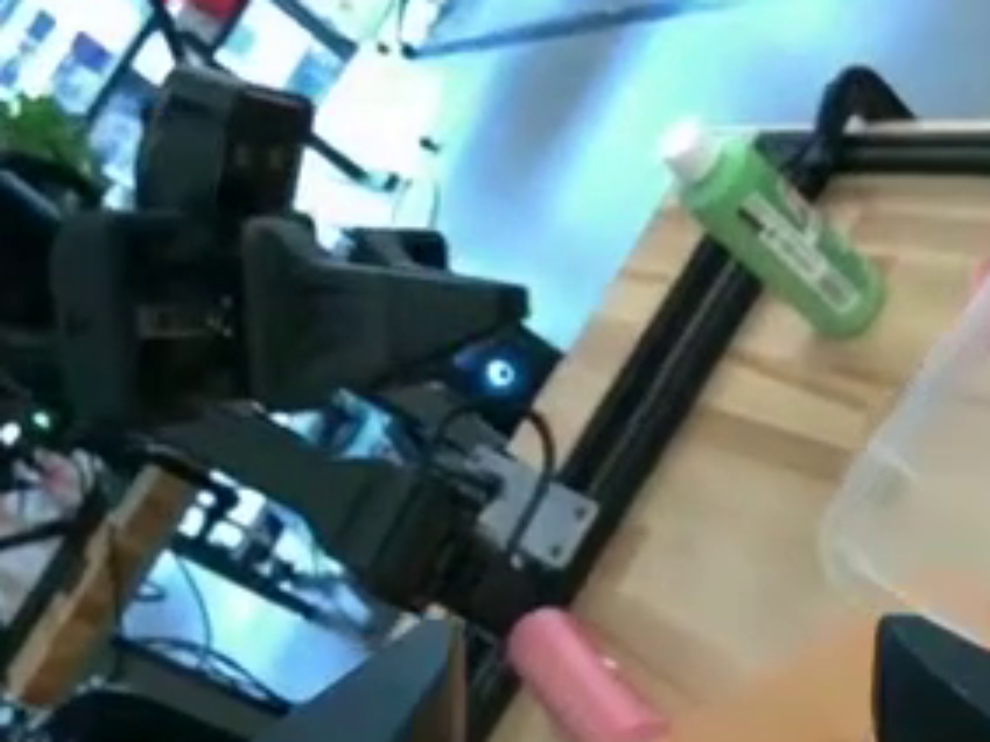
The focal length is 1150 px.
How wide does the hand have to open to take the green bottle at (785, 232), in cm? No need to be exact. Reply in plain English.
Around 5 centimetres across.
how long is the green bottle at (785, 232) actually, not in the image
Measure in cm. No need to be exact. Reply in plain English.
About 17 centimetres, I think.
